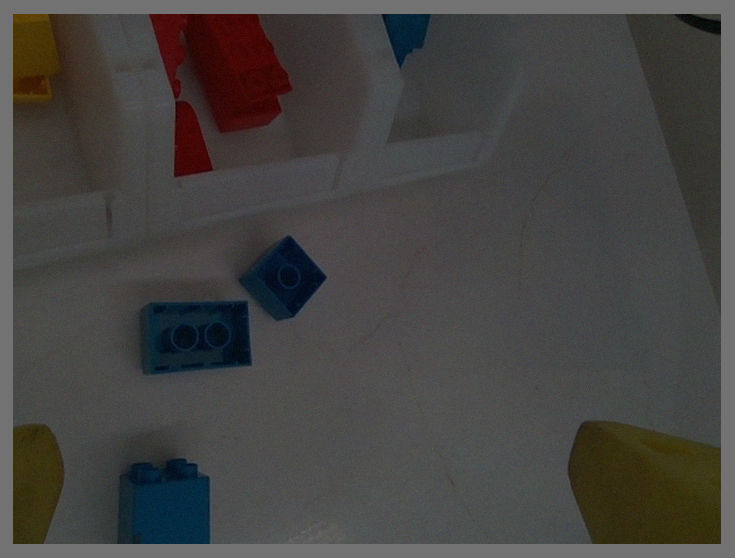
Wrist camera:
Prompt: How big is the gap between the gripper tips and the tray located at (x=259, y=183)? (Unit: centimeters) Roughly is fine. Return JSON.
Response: {"value_cm": 17}

